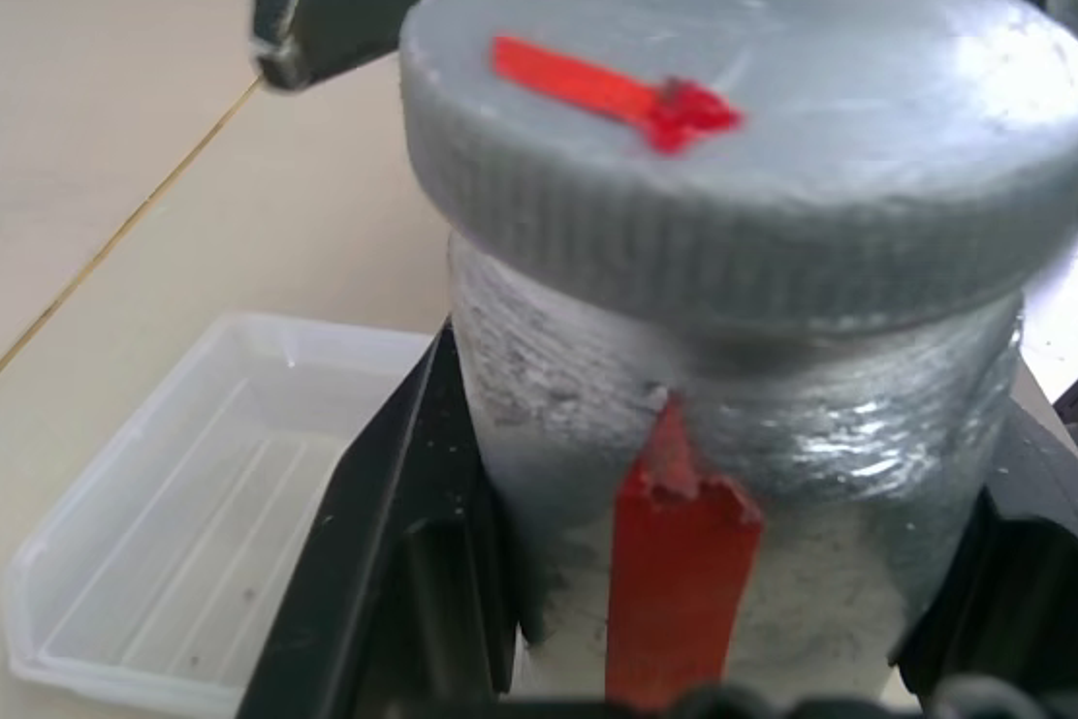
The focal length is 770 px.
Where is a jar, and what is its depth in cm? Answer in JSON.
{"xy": [809, 274], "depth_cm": 5.2}
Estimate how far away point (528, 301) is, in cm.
5.6
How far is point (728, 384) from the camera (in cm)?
5.5
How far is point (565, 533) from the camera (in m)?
0.059
